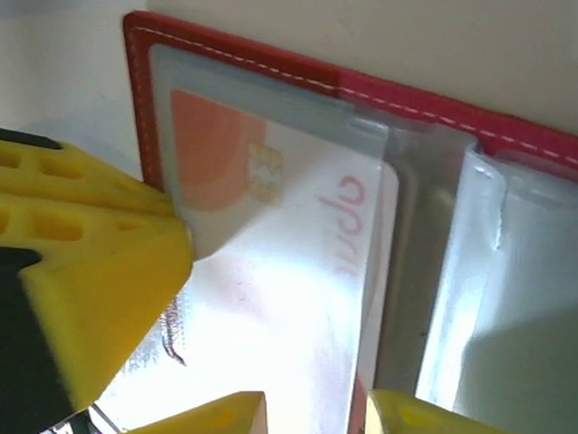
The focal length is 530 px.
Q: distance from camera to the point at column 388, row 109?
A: 8.2 cm
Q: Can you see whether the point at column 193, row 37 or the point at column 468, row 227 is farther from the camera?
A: The point at column 193, row 37
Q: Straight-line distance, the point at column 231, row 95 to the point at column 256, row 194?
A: 2.0 cm
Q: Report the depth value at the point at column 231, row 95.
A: 10.0 cm
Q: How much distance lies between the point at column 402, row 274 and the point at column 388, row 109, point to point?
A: 2.7 cm
